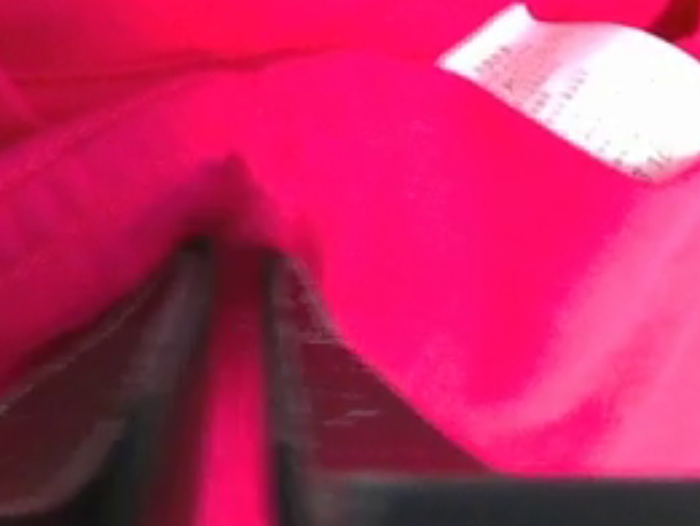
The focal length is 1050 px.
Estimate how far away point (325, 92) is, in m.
0.148
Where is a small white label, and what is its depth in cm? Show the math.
Pixel: (610, 87)
Edge pixels: (563, 139), (628, 28)
Size in the image = √((628 - 563)² + (139 - 28)²) = 129 px
True size ≈ 1.9 cm
Depth = focal length · true size / size in the image = 1050 · 1.9 / 129 = 15.5 cm
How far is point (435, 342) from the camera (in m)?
0.165
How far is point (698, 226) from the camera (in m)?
0.181
